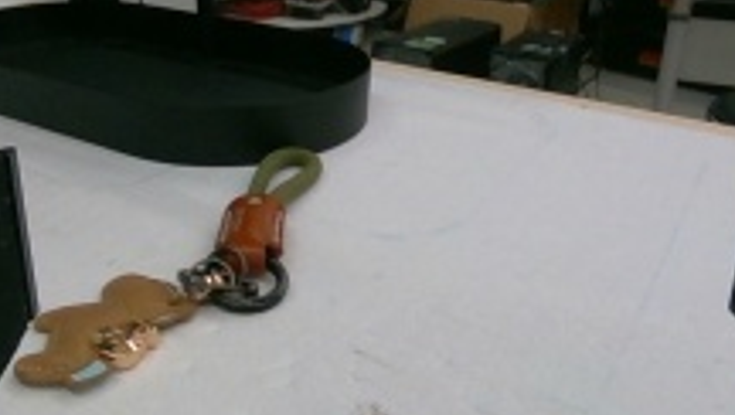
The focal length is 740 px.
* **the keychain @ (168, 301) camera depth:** 22.9 centimetres
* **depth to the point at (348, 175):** 33.5 centimetres
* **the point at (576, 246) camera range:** 28.4 centimetres
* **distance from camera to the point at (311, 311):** 23.7 centimetres
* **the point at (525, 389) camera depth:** 21.0 centimetres
